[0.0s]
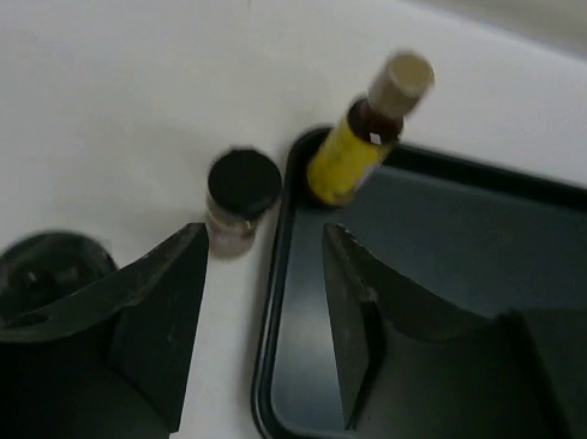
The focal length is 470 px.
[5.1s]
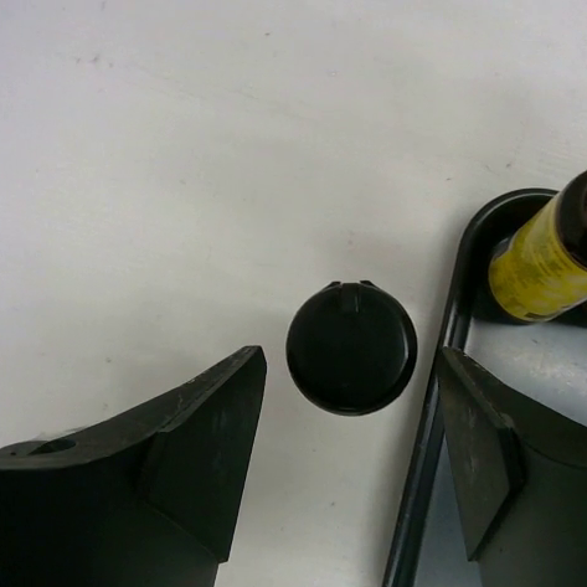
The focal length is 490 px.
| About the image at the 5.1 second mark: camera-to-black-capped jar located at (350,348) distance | 0.15 m. |
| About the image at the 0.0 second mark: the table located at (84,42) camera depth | 0.39 m. |
